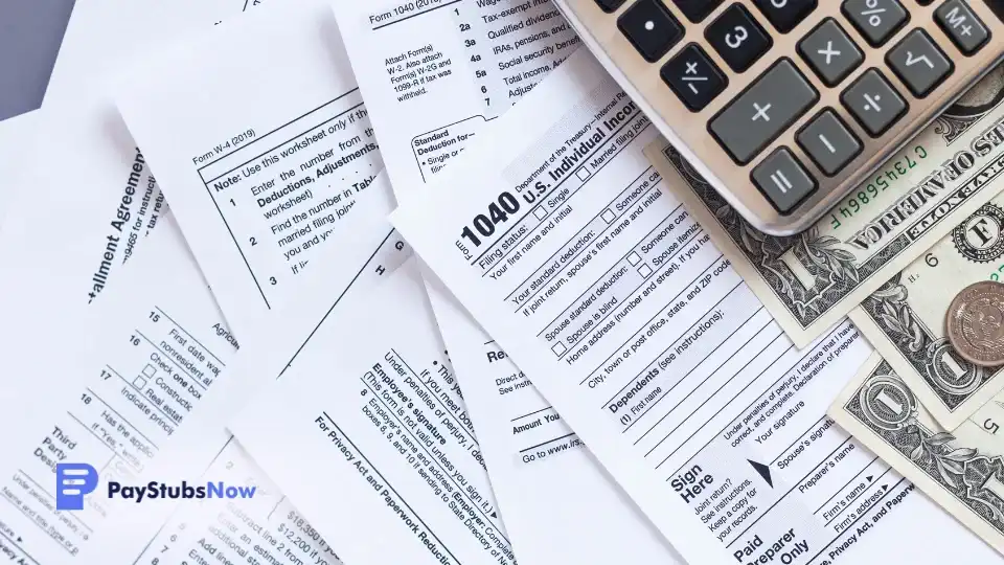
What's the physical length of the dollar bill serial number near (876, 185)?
2.9 centimetres
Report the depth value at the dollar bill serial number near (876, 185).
31.5 centimetres
